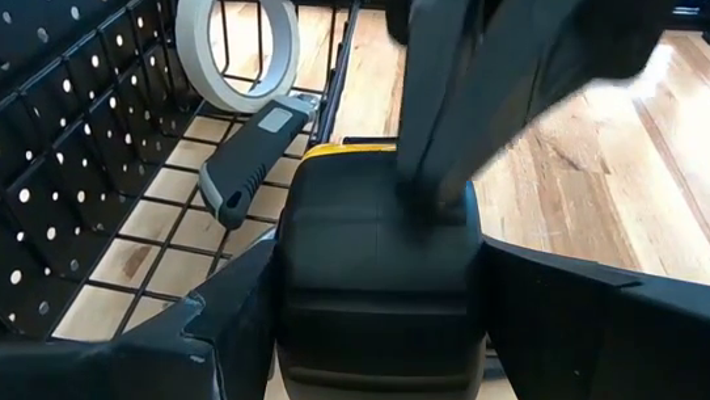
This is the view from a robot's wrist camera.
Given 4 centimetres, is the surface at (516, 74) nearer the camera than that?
nope
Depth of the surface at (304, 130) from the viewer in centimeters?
35.3
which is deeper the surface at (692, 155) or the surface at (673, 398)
surface at (692, 155)
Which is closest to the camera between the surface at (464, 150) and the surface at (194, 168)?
surface at (464, 150)
